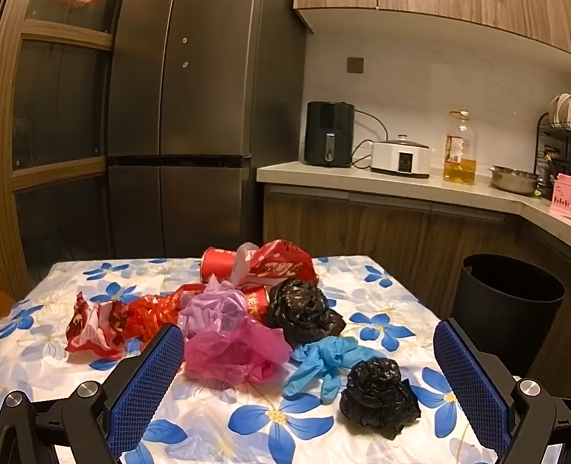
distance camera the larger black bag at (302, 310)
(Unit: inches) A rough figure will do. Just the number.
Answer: 14
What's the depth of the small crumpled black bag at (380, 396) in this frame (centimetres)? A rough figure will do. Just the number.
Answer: 25
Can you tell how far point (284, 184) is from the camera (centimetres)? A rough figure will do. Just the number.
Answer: 111
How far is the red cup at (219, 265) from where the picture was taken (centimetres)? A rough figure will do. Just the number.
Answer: 51
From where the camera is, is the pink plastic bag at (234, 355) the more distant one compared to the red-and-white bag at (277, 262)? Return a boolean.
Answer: false
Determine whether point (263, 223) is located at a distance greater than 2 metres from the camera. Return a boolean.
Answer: false
